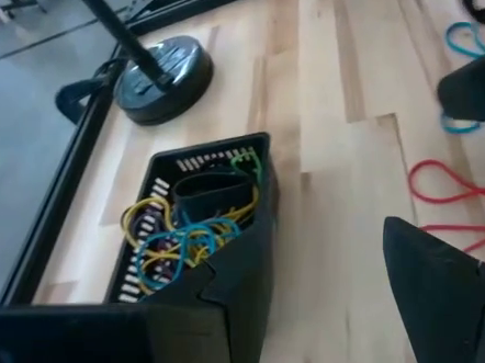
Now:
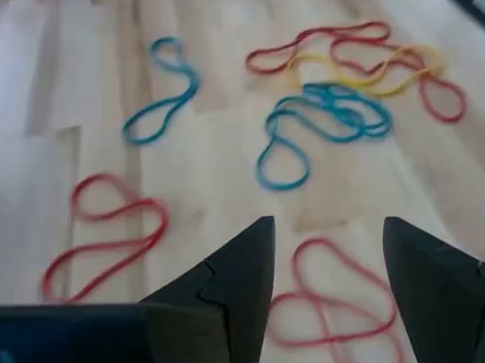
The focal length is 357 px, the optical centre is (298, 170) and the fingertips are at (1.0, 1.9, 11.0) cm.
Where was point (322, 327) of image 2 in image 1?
out of view
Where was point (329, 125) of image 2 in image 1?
out of view
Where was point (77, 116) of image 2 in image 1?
[390, 104]
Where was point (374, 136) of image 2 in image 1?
out of view
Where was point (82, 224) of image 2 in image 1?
[424, 205]
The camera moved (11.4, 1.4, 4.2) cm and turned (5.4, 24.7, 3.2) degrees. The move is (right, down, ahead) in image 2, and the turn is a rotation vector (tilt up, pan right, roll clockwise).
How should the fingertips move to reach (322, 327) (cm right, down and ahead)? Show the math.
Same point in image 1: out of view, so can't triangulate
Depth by eye: about 18.3 cm
Right of the camera = (x - centre x) * depth / focal length = (322 - 298) * 18.3 / 357 = 1.2 cm
Down from the camera = (y - centre y) * depth / focal length = (327 - 170) * 18.3 / 357 = 8.0 cm
Offset = (right, down, depth) - fingertips = (1.2, 8.0, 18.3) - (1.0, 1.9, 11.0) = (0.2, 6.1, 7.3) cm
Would the fingertips close on that exact spot? no
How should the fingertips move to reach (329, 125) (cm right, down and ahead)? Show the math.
Same point in image 1: out of view, so can't triangulate
Depth by eye: about 26.5 cm
Right of the camera = (x - centre x) * depth / focal length = (329 - 298) * 26.5 / 357 = 2.3 cm
Down from the camera = (y - centre y) * depth / focal length = (125 - 170) * 26.5 / 357 = -3.3 cm
Offset = (right, down, depth) - fingertips = (2.3, -3.3, 26.5) - (1.0, 1.9, 11.0) = (1.3, -5.2, 15.5) cm
Would the fingertips close on that exact spot? no
